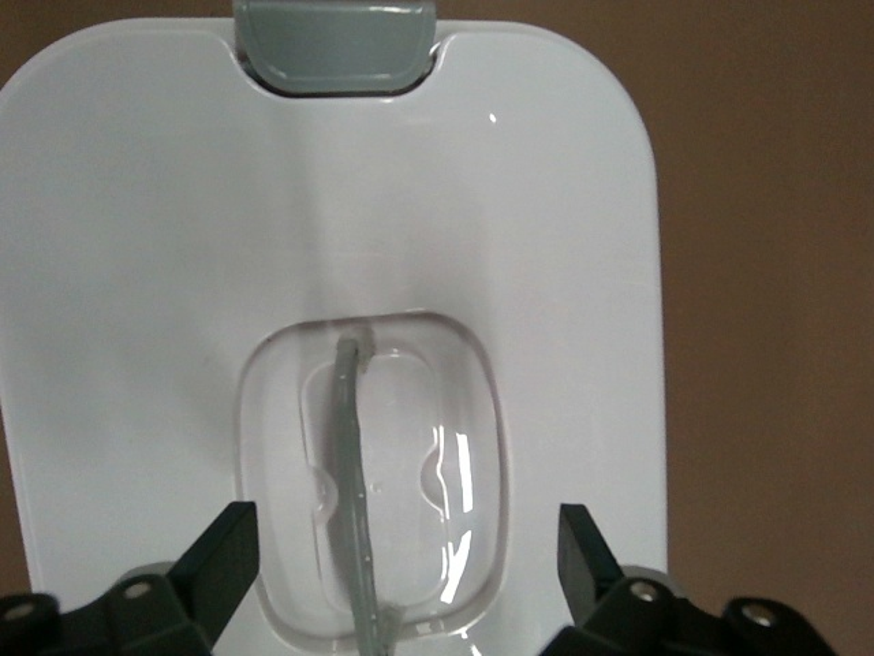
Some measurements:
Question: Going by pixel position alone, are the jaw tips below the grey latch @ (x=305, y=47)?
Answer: yes

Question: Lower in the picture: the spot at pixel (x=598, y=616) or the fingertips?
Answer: the spot at pixel (x=598, y=616)

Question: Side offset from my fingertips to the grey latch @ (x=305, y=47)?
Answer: left 3.3 centimeters

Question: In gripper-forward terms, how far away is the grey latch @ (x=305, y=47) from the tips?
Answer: approx. 1.7 centimeters

